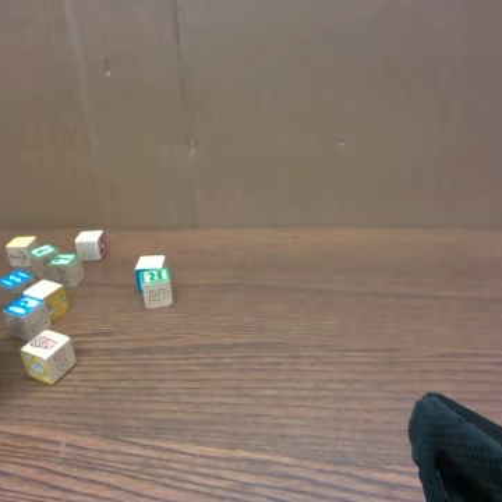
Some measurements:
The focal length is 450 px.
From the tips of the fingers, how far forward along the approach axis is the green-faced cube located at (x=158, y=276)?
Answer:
345 millimetres
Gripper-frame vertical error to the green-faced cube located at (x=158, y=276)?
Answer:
151 millimetres down
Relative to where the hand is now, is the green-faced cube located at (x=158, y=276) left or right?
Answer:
Left
